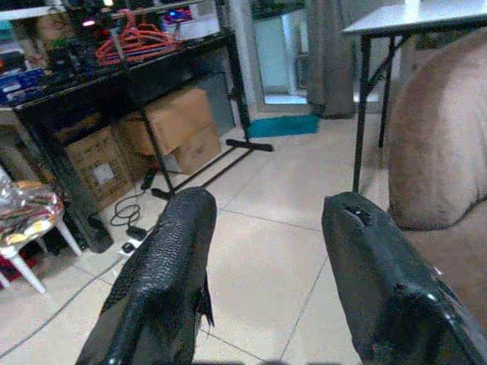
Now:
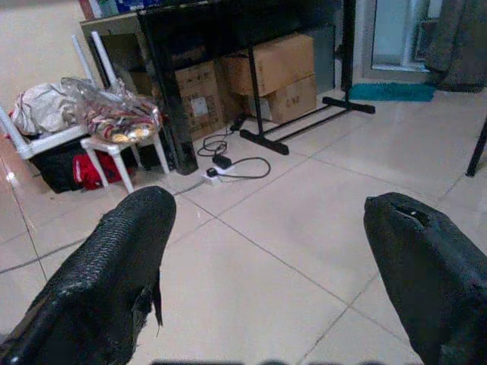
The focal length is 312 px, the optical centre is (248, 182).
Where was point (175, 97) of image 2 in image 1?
[73, 180]
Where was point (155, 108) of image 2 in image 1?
[52, 196]
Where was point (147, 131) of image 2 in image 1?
[47, 224]
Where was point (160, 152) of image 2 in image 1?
[67, 235]
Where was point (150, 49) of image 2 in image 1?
[34, 140]
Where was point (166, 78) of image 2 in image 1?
[58, 161]
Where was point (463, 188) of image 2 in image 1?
hidden
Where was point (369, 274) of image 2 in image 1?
[289, 326]
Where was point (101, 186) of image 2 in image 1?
[2, 287]
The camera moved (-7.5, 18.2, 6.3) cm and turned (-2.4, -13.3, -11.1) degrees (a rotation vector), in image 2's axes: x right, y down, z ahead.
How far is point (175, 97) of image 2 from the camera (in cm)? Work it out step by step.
Match in image 1: (73, 180)
Lens distortion: small
Corrected for the turn = (73, 180) rotated by (2.4, 13.3, 11.1) degrees = (162, 144)
Disparity in y = 144 - 97 = 47 px
Pixels from centre = 144 - 182 = -38 px
Depth = (focal length × move down - pixels from centre × move ahead) / disparity = (312 × 18.2 - (-38) × 6.3) / 47 = (5678.4 - (-239.4)) / 47 = 5917.8 / 47 = 125.9 cm
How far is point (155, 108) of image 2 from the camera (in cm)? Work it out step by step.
Match in image 1: (52, 196)
Lens distortion: small
Corrected for the turn = (52, 196) rotated by (2.4, 13.3, 11.1) degrees = (143, 155)
Disparity in y = 155 - 108 = 47 px
Pixels from centre = 155 - 182 = -27 px
Depth = (focal length × move down - pixels from centre × move ahead) / disparity = (312 × 18.2 - (-27) × 6.3) / 47 = (5678.4 - (-170.1)) / 47 = 5848.5 / 47 = 124.4 cm
